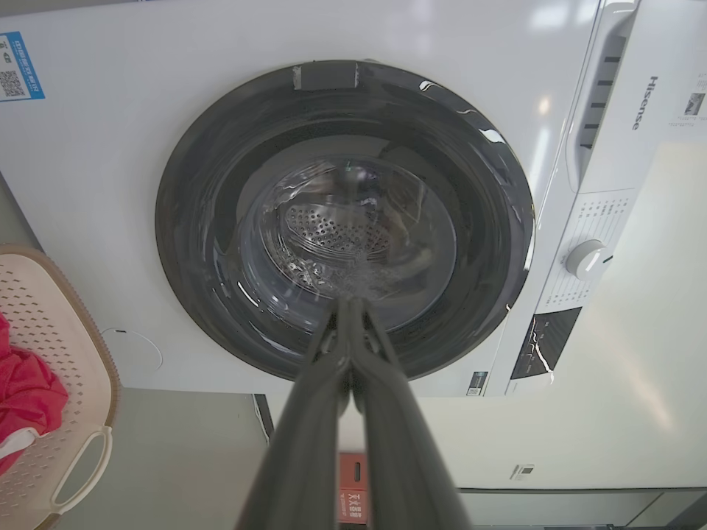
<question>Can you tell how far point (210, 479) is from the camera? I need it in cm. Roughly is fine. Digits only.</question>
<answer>110</answer>
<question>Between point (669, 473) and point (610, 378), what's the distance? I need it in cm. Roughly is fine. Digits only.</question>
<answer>91</answer>
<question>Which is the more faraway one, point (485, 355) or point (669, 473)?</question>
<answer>point (669, 473)</answer>
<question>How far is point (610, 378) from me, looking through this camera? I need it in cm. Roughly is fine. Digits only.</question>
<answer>122</answer>
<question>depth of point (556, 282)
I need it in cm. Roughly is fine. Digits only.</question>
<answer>60</answer>
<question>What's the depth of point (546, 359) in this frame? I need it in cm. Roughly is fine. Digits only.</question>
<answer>70</answer>
